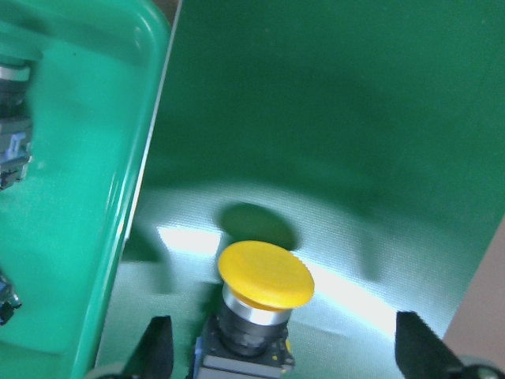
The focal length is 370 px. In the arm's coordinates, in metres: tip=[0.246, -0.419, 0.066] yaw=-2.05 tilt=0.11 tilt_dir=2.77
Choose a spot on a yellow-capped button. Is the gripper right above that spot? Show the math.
Yellow-capped button: at (267, 276)
Spot straight below the gripper: (281, 321)
Offset right in the picture ~ -0.007 m
Offset up in the picture ~ 0.028 m
Picture right, in the arm's axes = (cos(yaw), sin(yaw)) = (cos(-2.05), sin(-2.05)) = (-0.461, -0.887)
Picture up, in the arm's axes = (-sin(yaw), cos(yaw)) = (0.887, -0.461)
Move = offset right * picture right + offset up * picture up = -0.007 * (-0.461, -0.887) + 0.028 * (0.887, -0.461) = (0.028, -0.007) m
Target = tip + move = (0.246, -0.419) + (0.028, -0.007) = (0.274, -0.426) m
Length of the move = sqrt(0.028**2 + (-0.007)**2) = 0.029 m
Lined up (within 0.02 m)? 0.029 >= 0.02, so no
